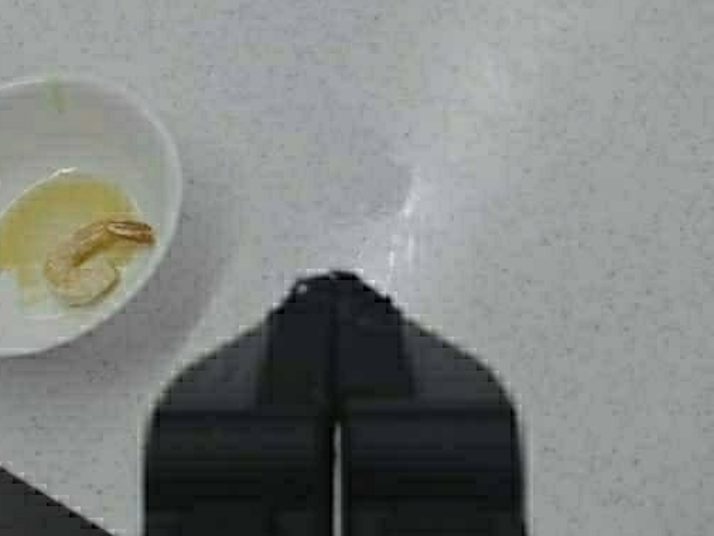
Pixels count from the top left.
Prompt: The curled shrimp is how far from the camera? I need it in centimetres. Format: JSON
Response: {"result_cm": 43}

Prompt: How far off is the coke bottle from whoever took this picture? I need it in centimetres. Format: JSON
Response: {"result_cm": null}

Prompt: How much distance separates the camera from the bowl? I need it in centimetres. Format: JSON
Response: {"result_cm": 44}

